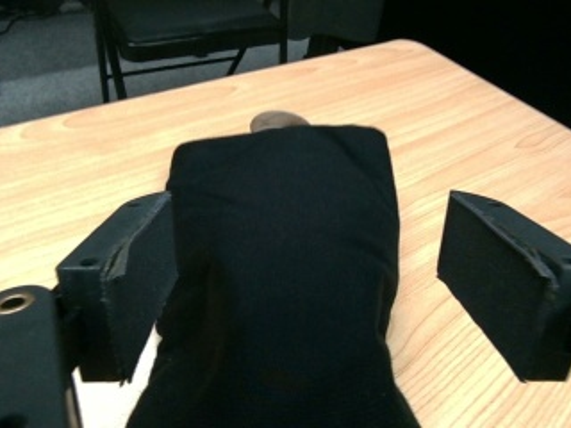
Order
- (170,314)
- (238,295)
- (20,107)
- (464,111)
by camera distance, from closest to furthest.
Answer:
(238,295), (170,314), (464,111), (20,107)

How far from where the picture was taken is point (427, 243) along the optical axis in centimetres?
24.2

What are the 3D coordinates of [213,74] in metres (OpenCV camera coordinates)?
(-0.272, -0.526, 1.447)

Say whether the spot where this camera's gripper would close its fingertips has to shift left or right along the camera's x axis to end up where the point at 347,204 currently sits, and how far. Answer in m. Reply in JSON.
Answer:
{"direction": "right", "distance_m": 0.021}

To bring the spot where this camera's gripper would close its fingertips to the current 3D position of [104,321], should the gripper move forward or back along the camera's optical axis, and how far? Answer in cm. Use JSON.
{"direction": "back", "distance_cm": 4.3}

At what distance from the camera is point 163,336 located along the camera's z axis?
0.171 metres

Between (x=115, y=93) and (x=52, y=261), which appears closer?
(x=52, y=261)

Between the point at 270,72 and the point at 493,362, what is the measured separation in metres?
0.289

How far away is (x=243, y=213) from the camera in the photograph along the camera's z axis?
16.8 centimetres

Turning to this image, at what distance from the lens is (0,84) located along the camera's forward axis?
52.04 inches

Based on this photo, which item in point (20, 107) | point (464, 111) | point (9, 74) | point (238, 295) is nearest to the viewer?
point (238, 295)

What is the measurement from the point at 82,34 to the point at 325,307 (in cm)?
191.0

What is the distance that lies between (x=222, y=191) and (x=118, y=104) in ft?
0.549

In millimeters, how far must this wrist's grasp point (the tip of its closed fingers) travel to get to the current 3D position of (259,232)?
48

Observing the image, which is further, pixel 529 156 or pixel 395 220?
pixel 529 156

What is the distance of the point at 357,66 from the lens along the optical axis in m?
0.391

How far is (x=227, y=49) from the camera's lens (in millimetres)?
908

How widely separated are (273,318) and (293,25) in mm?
1255

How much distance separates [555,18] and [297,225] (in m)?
0.912

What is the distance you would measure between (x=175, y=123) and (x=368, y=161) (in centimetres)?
15.2

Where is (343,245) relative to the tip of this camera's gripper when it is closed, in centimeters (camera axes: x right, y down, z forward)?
(1.6, 0.5, 4.6)

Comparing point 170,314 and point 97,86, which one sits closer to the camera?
point 170,314

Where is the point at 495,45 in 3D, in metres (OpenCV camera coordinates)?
(0.488, -0.393, 0.905)

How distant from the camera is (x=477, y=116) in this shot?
14.02 inches

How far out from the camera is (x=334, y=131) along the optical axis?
22.6 centimetres

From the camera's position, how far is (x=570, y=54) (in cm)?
77.9

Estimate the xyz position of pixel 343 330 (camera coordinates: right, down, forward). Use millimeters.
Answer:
(20, 40, 132)
